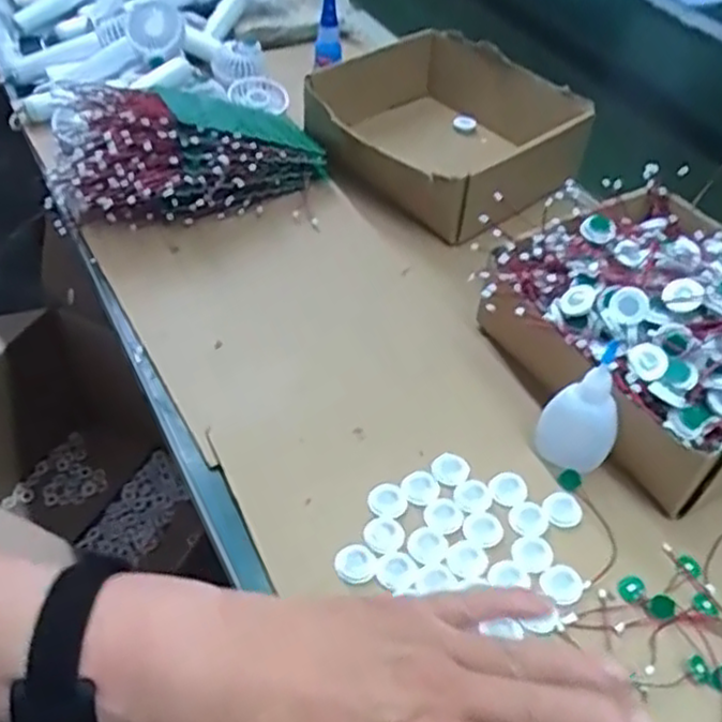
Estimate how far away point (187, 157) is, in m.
0.586
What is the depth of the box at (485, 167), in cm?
70.5
